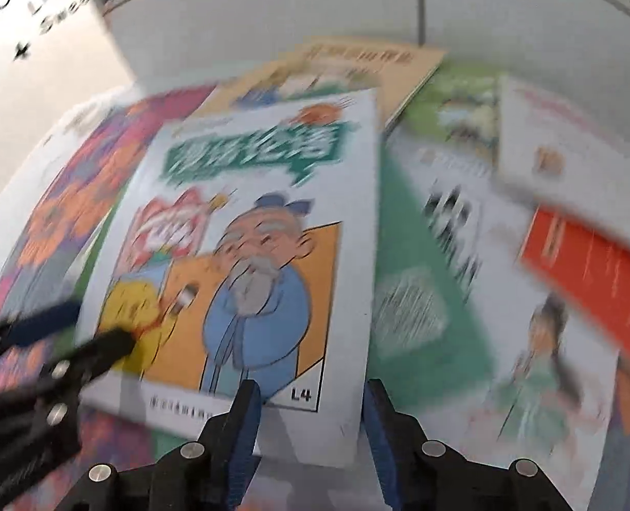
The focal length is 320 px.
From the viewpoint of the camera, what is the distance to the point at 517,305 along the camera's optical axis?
0.127 metres

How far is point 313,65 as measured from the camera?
274 millimetres

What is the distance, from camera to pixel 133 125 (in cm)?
31.3

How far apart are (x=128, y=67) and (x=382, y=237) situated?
1.929ft

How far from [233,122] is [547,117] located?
0.811ft

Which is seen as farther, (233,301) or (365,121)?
(365,121)

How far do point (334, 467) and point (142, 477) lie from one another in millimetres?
79

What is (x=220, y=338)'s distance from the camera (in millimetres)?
136

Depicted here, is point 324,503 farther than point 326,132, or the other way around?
point 326,132

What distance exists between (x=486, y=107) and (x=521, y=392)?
0.217m

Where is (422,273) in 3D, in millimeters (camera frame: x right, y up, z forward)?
(50, -7, 141)

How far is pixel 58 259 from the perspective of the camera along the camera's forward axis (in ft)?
0.700

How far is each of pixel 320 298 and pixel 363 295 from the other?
0.74 inches

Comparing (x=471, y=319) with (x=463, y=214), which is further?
(x=463, y=214)

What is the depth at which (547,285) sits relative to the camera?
0.420ft

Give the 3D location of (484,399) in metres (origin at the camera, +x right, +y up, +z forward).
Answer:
(0.074, -0.059, 0.112)

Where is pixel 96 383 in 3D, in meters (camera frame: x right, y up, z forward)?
(-0.127, -0.069, 0.140)

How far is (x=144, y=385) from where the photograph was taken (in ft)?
0.441

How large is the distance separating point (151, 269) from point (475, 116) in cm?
24.9

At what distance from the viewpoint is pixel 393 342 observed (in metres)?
0.130

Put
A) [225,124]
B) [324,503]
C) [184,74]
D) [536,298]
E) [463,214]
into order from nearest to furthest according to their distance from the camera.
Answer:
[324,503] < [536,298] < [463,214] < [225,124] < [184,74]

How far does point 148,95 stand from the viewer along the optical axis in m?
0.382

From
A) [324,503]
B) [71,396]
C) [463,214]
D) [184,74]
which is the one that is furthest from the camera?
[184,74]
